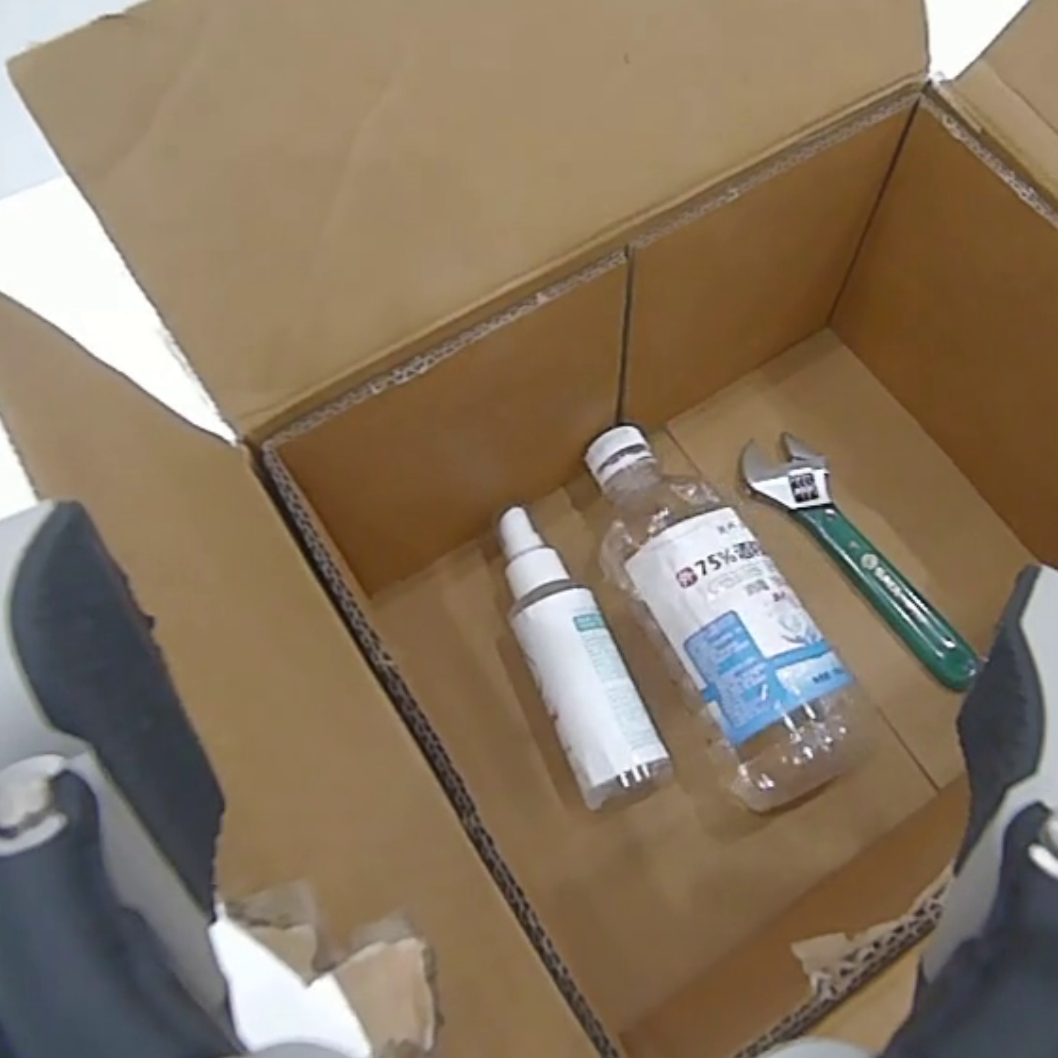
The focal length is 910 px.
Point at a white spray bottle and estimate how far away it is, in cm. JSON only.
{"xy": [578, 676], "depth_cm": 34.9}
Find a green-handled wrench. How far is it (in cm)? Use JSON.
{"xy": [889, 587], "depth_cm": 38.5}
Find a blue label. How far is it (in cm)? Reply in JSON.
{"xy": [736, 636], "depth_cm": 34.3}
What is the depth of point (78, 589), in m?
0.10
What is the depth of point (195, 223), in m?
0.24
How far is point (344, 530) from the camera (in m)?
0.34
